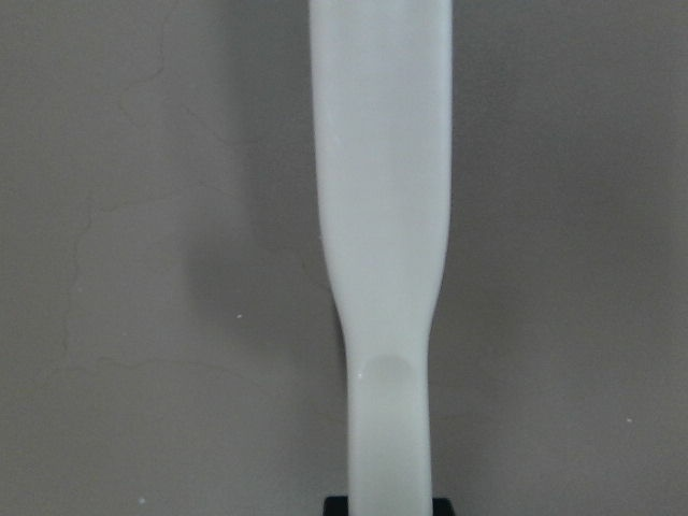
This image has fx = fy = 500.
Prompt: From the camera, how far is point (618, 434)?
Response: ~8.5 in.

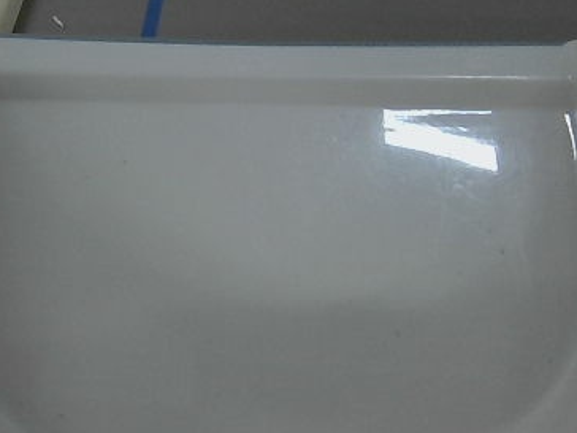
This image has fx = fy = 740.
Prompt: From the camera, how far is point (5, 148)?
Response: ~9.7 in.

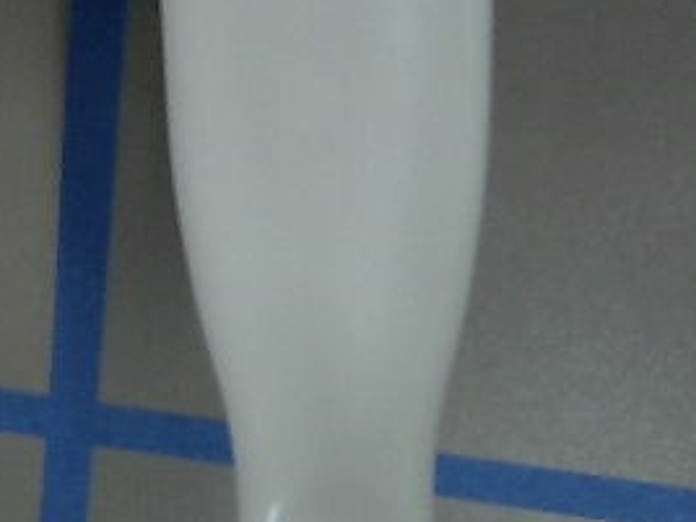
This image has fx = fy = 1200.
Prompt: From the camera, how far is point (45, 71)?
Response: ~8.4 in.

